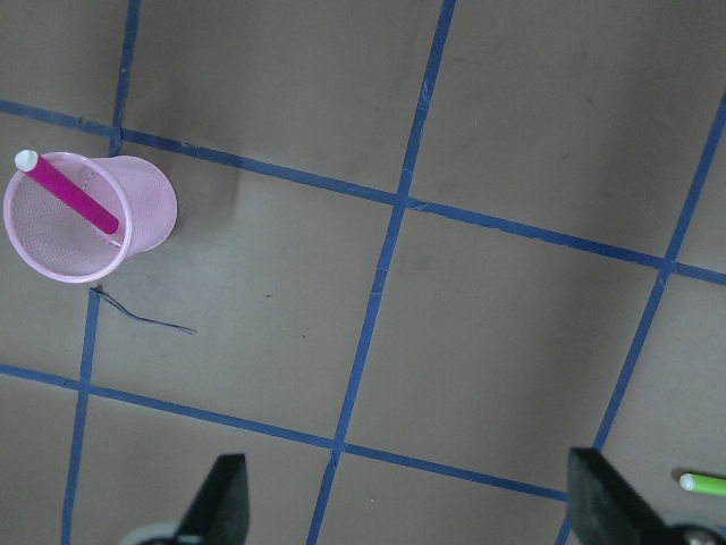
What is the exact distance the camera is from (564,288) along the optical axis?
462 mm

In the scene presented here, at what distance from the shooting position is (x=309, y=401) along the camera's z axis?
1.620ft

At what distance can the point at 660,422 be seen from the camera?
1.600 feet

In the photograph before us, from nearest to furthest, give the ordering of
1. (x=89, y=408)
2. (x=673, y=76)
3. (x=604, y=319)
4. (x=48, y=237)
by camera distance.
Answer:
1. (x=48, y=237)
2. (x=673, y=76)
3. (x=604, y=319)
4. (x=89, y=408)

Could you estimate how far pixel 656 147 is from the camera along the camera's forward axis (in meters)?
0.43

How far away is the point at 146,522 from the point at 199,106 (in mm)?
408

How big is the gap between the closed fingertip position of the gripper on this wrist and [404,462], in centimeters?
36.7

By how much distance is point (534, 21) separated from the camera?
0.41 meters

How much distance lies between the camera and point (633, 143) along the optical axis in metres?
0.43

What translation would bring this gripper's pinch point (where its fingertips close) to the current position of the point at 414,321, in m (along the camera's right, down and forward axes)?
(0.032, -0.013, 0.313)

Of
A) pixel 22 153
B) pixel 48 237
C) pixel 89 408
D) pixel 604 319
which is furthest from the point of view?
pixel 89 408

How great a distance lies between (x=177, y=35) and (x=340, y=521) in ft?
1.53

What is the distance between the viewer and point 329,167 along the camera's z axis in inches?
17.53

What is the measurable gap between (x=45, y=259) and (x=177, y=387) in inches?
6.82

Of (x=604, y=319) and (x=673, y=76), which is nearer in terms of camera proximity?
(x=673, y=76)

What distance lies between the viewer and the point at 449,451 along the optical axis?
1.643ft

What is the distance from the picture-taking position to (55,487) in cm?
52.3

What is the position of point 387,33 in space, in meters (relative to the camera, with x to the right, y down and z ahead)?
(0.018, -0.191, 0.421)

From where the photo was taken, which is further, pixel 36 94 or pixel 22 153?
pixel 36 94

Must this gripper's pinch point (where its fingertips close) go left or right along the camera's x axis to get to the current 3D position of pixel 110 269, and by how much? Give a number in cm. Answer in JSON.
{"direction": "left", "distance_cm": 19.0}

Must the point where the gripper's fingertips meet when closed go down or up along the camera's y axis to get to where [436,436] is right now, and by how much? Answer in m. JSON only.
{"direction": "down", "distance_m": 0.097}

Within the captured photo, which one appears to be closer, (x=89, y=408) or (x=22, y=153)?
(x=22, y=153)

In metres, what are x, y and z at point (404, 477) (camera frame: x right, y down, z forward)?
(0.038, 0.197, 0.508)

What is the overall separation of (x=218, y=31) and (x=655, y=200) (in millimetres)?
386

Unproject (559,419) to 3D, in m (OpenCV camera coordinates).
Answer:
(0.181, 0.136, 0.490)

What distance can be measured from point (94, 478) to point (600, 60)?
1.956 feet

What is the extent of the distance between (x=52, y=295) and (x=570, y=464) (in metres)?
0.48
